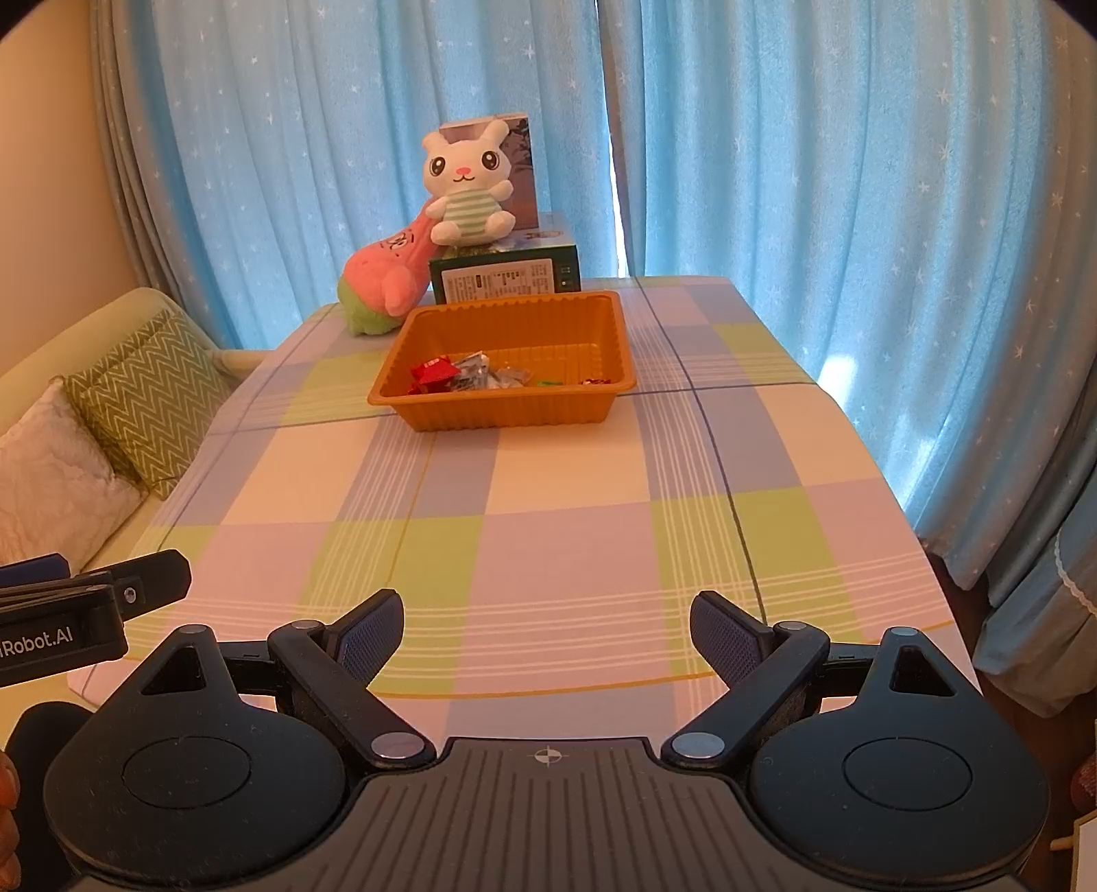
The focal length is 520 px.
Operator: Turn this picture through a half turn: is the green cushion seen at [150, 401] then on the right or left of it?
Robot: Right.
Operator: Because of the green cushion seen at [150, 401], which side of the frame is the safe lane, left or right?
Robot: Right.
